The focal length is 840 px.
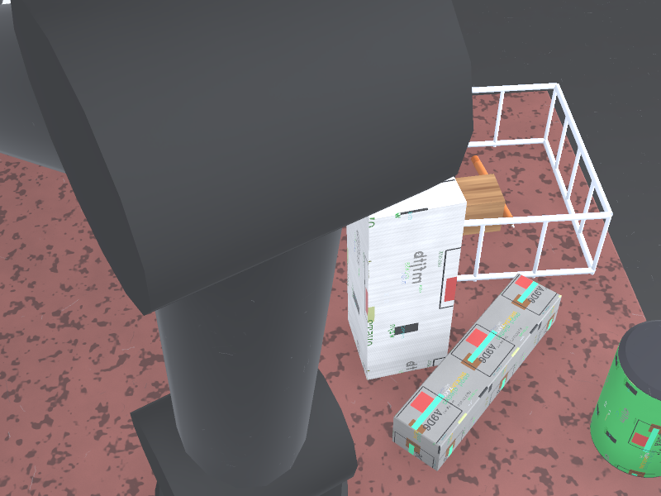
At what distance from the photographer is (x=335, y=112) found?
247 millimetres

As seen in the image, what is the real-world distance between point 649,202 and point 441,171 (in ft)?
6.642

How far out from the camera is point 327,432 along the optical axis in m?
0.542

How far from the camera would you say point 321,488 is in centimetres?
56.1

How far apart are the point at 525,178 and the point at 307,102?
2.242 ft

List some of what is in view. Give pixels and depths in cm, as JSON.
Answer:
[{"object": "cube", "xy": [482, 201], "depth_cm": 81.1}, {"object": "box", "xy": [474, 371], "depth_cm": 67.8}]

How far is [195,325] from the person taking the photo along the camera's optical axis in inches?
13.71

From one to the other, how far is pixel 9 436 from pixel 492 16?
2.428 meters

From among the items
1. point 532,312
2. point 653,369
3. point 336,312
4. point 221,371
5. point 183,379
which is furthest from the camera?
point 336,312

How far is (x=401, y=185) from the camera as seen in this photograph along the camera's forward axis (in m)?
0.283

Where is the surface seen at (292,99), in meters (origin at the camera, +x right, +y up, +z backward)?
(-0.011, 0.043, -0.242)

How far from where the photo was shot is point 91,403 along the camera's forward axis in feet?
2.329

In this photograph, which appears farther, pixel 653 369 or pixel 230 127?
pixel 653 369

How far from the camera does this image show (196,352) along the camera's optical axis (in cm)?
37.0

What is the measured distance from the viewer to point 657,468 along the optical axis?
63.5 cm

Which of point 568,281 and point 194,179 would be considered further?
point 568,281

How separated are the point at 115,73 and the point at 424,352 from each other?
1.708 ft

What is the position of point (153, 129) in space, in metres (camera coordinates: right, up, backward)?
(-0.048, 0.032, -0.227)
